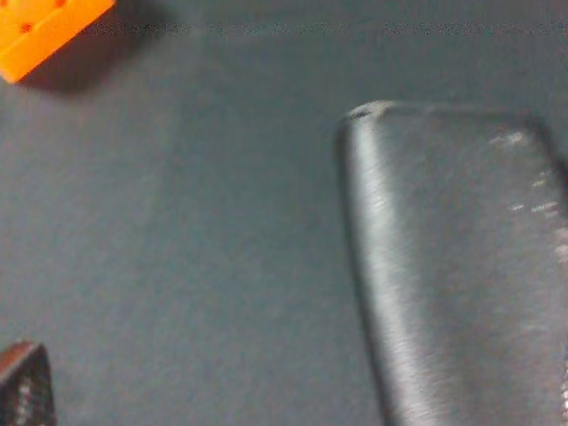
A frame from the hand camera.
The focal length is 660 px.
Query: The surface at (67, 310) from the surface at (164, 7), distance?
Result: 13.9 centimeters
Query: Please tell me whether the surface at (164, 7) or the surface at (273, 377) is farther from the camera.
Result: The surface at (164, 7)
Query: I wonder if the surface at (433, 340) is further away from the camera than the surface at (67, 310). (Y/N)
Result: N
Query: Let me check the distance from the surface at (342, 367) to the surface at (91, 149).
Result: 13.2 centimeters
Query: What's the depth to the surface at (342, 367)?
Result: 23.2 centimeters
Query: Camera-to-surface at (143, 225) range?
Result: 25.7 centimeters
